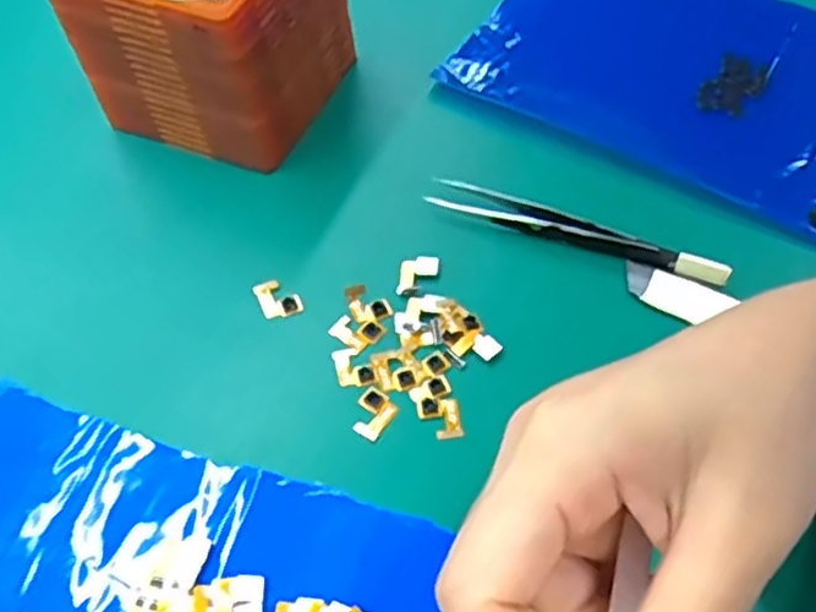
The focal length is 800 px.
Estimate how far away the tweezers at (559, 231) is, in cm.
33.0
